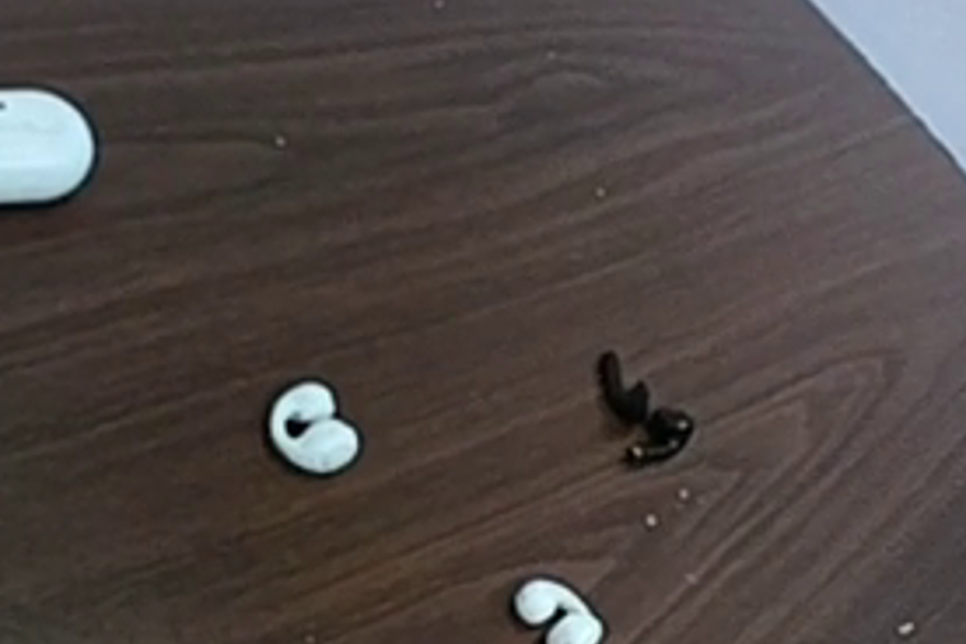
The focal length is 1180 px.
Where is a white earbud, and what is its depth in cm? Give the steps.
Location: (309, 435)
Opposite edges: (287, 393), (333, 472)
Size in pixels = sqrt((333 - 287)^2 + (472 - 393)^2) = 91 px
Physical size ≈ 2.8 cm
Distance = focal length * physical size / size in pixels = 1180 * 2.8 / 91 = 36.3 cm
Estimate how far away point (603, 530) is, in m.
0.383
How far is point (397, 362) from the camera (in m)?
0.390
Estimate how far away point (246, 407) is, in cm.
35.3
